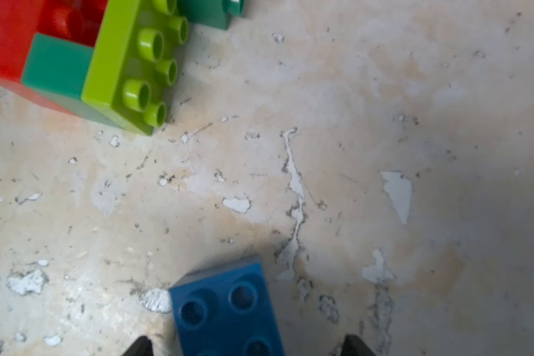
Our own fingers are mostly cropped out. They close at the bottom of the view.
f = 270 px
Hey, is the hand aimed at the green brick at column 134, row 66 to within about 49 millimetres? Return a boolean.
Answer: false
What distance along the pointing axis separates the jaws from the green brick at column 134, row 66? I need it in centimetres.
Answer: around 3.1 centimetres
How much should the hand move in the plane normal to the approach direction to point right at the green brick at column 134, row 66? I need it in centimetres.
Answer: left by 3.4 centimetres, up by 8.4 centimetres
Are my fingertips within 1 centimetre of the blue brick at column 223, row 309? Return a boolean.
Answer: false
